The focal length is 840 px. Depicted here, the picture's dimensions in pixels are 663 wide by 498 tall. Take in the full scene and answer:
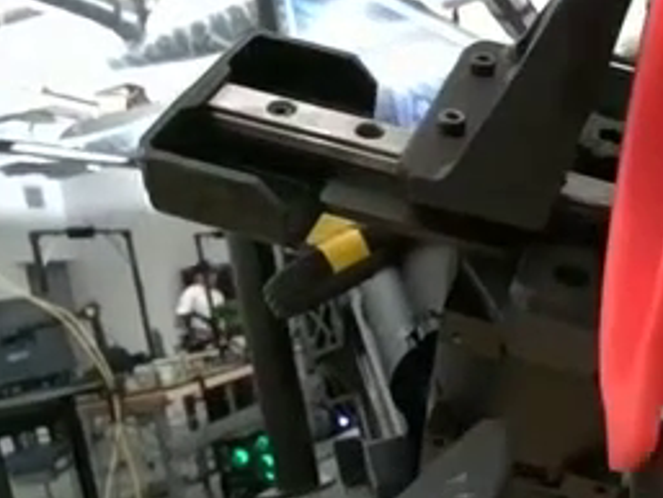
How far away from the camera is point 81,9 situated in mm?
4545

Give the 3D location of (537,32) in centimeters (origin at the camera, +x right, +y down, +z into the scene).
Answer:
(3.3, -3.4, 13.2)

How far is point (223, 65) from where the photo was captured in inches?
7.72

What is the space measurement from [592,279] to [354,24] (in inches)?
30.44

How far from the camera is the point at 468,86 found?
0.169m

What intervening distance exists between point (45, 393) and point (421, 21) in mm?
3738

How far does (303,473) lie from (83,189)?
5005 millimetres

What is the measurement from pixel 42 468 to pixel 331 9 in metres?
4.060

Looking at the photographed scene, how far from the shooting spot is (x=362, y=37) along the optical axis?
898 mm

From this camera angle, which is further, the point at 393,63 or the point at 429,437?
the point at 393,63

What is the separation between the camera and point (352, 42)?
0.881 meters

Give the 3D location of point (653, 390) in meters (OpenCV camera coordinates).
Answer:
(0.034, 0.015, 0.083)

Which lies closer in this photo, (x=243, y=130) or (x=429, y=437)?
(x=243, y=130)

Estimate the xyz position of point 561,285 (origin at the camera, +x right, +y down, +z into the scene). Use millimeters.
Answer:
(44, 7, 155)

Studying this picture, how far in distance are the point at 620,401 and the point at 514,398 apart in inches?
3.19

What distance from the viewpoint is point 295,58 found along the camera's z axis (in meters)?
0.200

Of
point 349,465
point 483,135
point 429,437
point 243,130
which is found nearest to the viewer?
point 483,135

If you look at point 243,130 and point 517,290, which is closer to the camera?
point 517,290

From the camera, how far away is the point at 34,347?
440.2 centimetres

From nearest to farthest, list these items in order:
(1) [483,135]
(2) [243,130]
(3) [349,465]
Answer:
1. (1) [483,135]
2. (2) [243,130]
3. (3) [349,465]

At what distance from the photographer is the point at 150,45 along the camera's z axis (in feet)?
15.906

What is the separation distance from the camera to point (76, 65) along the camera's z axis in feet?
16.470
